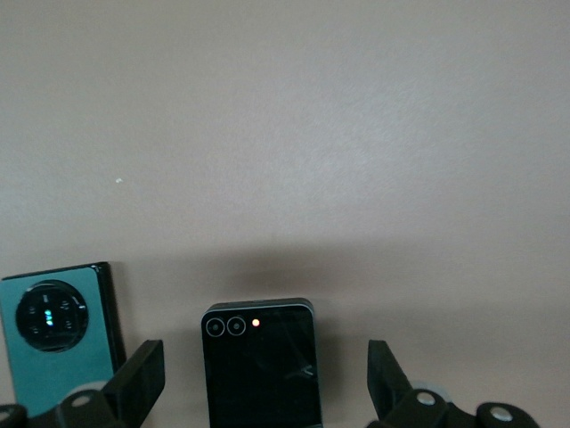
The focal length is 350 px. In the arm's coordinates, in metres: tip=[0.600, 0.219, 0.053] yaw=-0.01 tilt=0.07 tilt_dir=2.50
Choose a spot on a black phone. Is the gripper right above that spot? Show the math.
Black phone: at (260, 343)
Spot straight below the gripper: (275, 314)
Error right in the image ≈ -0.010 m
Error up in the image ≈ -0.018 m
Image right, in the arm's axes = (cos(yaw), sin(yaw)) = (cos(-0.01), sin(-0.01)) = (1.000, -0.010)
Image up, in the arm's axes = (-sin(yaw), cos(yaw)) = (0.010, 1.000)
Move = error right · image right + error up · image up = -0.010 · (1.000, -0.010) + (-0.018) · (0.010, 1.000) = (-0.010, -0.018) m
Target = tip + move = (0.600, 0.219) + (-0.010, -0.018) = (0.590, 0.201) m
Distance to move = √((-0.010)² + (-0.018)²) = 0.021 m
Lined up (within 0.02 m)? 0.021 ≥ 0.02, so no
